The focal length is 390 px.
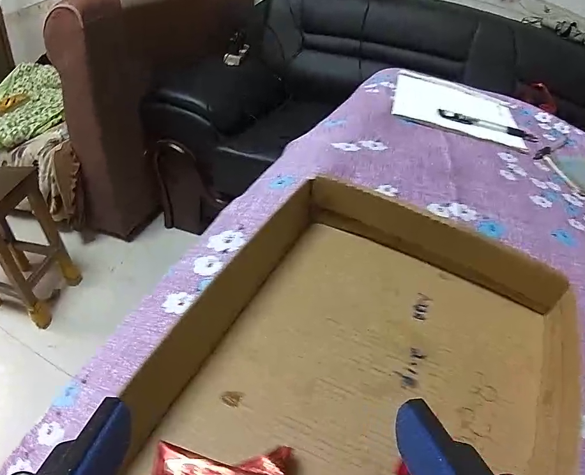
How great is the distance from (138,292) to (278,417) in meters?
1.17

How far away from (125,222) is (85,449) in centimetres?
139.6

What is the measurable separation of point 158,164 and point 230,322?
122.6 cm

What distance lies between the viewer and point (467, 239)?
243 millimetres

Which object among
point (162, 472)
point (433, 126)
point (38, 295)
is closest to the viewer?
point (162, 472)

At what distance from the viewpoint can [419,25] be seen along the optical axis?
1214mm

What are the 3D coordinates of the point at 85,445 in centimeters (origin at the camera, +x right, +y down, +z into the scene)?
(-5.0, 4.9, 7.5)

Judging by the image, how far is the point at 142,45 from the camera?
1081 millimetres

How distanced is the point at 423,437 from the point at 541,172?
0.44m

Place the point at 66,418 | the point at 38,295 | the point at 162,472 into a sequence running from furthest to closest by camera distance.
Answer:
1. the point at 38,295
2. the point at 66,418
3. the point at 162,472

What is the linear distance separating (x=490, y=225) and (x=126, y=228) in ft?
4.31

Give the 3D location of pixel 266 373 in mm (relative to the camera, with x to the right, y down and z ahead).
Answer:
(-13, 71, 195)

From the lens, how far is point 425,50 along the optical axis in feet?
4.06

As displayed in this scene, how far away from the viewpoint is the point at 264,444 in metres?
0.17

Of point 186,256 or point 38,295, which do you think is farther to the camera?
point 38,295

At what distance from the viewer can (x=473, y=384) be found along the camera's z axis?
0.638 feet

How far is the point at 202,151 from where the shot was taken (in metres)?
1.22

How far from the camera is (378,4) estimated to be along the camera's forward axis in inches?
49.28

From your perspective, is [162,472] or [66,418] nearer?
[162,472]

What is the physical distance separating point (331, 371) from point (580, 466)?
16.7 cm

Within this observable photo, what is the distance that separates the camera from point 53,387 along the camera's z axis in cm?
93.6

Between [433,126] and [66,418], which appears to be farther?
[433,126]

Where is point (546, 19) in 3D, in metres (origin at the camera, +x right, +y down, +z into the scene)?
(1.022, -0.918, 1.153)
